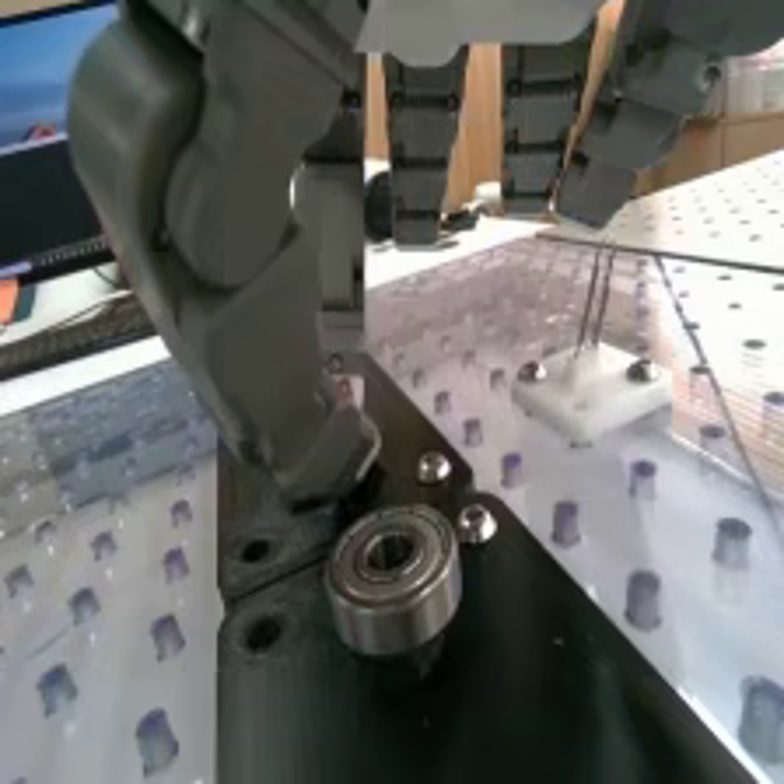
Moving your eyes downward from the top of the picture, which do you hit first: the white block @ 593,393 or the bearing?

the white block

If the picture were reflected across its vertical centre line, is the bearing then to the left or right of the white block @ 593,393?

right

If a divider is placed between the white block @ 593,393 and the bearing, on which side of it in the image does the white block @ 593,393 end up, right or left?

right

